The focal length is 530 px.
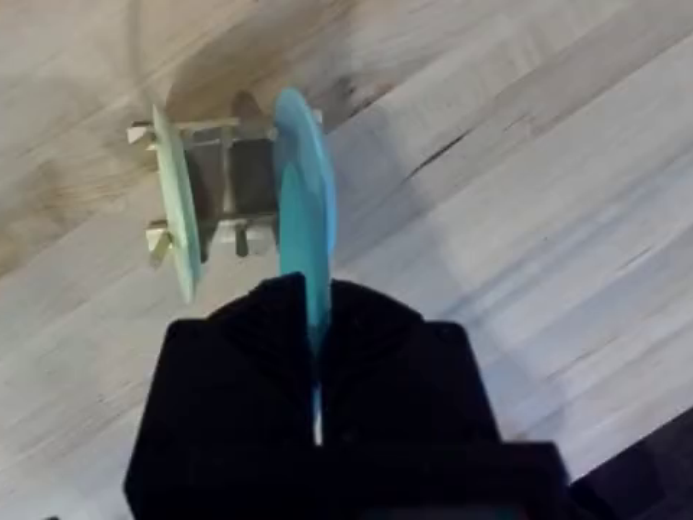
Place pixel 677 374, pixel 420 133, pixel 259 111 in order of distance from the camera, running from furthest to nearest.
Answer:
1. pixel 677 374
2. pixel 420 133
3. pixel 259 111

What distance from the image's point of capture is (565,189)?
420 mm

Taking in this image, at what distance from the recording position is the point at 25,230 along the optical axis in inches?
13.53

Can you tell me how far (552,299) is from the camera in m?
0.449

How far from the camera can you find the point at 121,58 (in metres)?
0.325

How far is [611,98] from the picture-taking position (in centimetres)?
40.5

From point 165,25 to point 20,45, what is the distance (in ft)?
0.291

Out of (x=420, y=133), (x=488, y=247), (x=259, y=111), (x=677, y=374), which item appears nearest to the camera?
(x=259, y=111)

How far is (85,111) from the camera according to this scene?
33.0 centimetres

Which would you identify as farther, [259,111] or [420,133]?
[420,133]

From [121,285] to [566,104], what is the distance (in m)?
0.350

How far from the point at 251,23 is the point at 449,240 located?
0.692 ft

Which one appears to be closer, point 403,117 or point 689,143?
point 403,117

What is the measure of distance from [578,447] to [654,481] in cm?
142.9

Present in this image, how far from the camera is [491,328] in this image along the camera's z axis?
446mm

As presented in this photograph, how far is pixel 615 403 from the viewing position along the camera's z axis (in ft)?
1.636

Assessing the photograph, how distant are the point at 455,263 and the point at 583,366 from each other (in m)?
0.162

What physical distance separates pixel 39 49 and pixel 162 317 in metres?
0.194

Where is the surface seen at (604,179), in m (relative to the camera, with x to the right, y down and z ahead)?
(0.200, -0.063, 0.425)

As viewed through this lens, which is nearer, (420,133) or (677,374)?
(420,133)

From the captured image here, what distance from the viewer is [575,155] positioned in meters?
0.413

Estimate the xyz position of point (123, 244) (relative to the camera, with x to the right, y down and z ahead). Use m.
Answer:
(-0.157, -0.011, 0.361)

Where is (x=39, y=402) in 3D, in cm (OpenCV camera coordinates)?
(-23.0, 10.7, 38.3)
